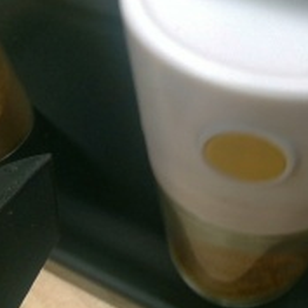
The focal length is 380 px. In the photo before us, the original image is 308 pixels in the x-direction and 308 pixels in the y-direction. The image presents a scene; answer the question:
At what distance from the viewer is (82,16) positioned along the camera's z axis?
9.95 inches

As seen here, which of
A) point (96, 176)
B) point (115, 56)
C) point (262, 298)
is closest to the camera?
point (262, 298)

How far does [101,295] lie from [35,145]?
0.08 m

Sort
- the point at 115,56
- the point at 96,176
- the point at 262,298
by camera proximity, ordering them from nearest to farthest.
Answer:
the point at 262,298, the point at 96,176, the point at 115,56

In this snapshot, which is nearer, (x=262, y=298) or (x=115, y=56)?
(x=262, y=298)

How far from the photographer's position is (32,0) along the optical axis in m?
0.27

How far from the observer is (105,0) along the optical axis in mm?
263

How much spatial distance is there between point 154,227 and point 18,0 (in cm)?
19.8

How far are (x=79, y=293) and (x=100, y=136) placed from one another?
7.4 centimetres

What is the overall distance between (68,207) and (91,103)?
2.44 inches

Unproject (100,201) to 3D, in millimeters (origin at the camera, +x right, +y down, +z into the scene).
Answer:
(-23, 21, 172)

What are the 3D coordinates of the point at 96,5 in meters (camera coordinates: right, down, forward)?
(-0.038, -0.101, 0.260)

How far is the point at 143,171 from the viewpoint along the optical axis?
179mm

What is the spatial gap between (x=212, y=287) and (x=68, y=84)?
14.1 centimetres

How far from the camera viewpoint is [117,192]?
17.3 centimetres

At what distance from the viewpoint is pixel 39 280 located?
6.32 inches

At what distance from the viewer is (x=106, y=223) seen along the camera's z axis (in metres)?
0.17

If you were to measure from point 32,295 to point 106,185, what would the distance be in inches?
2.11

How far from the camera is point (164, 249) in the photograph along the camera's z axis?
15.5 cm

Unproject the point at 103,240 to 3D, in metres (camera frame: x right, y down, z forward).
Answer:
(-0.020, 0.036, 0.160)

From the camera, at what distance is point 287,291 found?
0.457 feet

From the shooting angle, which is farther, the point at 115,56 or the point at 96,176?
the point at 115,56
